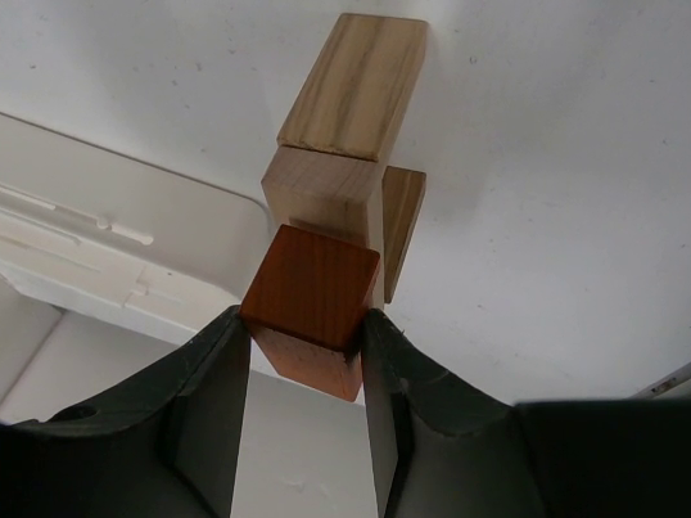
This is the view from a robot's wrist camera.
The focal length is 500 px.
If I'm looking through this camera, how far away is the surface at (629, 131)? about 17.2 cm
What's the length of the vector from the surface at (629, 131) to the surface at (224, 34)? about 14.9 cm
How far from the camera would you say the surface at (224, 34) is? about 18.9 cm
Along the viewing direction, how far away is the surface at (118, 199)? about 26.9 cm
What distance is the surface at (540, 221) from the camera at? about 22.6 cm
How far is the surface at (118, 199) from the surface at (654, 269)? about 26.8 cm
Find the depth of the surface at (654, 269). about 22.9 cm
